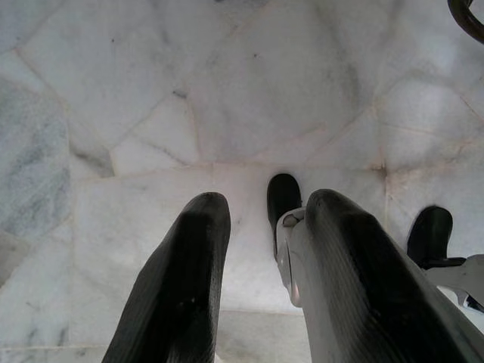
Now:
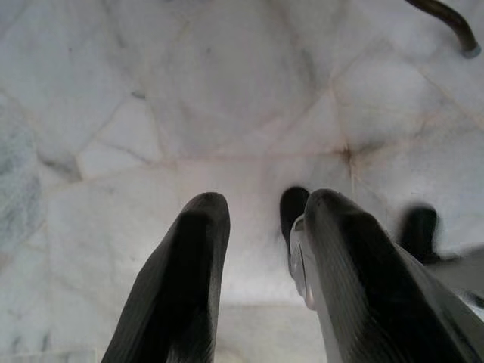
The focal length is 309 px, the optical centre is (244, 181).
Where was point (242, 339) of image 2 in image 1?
[264, 346]
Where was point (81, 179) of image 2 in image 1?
[113, 174]
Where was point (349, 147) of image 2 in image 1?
[385, 165]
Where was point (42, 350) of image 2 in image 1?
[59, 344]
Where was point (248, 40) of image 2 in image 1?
[295, 50]
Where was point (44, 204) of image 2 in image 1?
[72, 196]
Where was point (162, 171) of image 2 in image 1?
[197, 173]
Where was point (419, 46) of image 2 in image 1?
[463, 72]
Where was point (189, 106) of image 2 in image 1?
[231, 110]
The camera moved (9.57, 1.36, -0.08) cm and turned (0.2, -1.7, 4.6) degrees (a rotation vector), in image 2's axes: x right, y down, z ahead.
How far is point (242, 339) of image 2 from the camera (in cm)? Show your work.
Match in image 1: (264, 346)
Lens distortion: small
Corrected for the turn = (264, 346) rotated by (-0.2, 1.7, -4.6) degrees = (287, 345)
Shift in x = 287 - 242 = 45 px
Pixels from centre = 287 - 244 = 43 px
Depth = (focal length * move right - pixels from centre * move ahead) / shift = (309 * 9.57 - 43 * (-0.08)) / 45 = (2957.13 - (-3.44)) / 45 = 2960.57 / 45 = 65.8 cm
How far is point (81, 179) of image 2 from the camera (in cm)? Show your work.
Match in image 1: (113, 174)
Lens distortion: small
Corrected for the turn = (113, 174) rotated by (-0.2, 1.7, -4.6) degrees = (124, 185)
Shift in x = 124 - 81 = 43 px
Pixels from centre = 124 - 244 = -120 px
Depth = (focal length * move right - pixels from centre * move ahead) / shift = (309 * 9.57 - (-120) * (-0.08)) / 43 = (2957.13 - 9.6) / 43 = 2947.53 / 43 = 68.5 cm
